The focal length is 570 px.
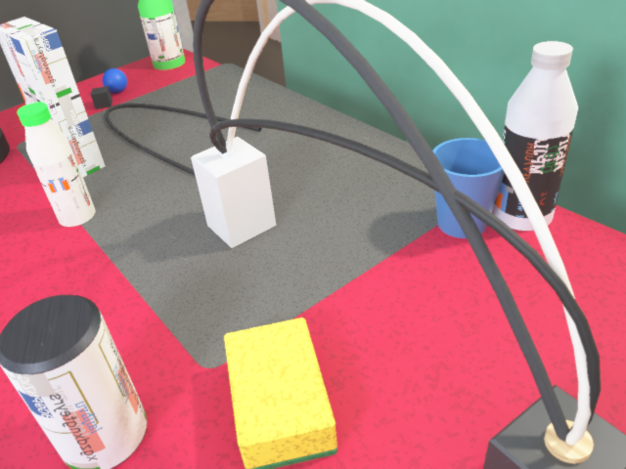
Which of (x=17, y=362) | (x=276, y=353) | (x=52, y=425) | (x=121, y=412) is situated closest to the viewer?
(x=17, y=362)

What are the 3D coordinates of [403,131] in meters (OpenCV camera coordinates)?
(0.048, -0.055, 0.309)

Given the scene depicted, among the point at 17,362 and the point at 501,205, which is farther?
the point at 501,205

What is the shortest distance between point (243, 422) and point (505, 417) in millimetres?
187

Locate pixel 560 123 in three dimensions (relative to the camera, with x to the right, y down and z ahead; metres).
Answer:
(0.212, -0.095, 0.502)

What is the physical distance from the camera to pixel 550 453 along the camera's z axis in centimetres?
33.2

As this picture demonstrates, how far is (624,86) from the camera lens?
75.4cm

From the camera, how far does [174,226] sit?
0.626 metres

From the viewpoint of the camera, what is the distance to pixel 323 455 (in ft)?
1.308

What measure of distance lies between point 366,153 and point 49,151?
15.53 inches

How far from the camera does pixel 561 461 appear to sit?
0.328 m

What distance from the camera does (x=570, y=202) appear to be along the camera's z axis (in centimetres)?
89.6

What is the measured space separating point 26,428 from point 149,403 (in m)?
0.097

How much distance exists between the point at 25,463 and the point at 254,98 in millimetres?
604

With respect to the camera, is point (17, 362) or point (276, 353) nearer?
point (17, 362)

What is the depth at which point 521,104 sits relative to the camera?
50.8cm

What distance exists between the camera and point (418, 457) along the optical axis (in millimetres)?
396
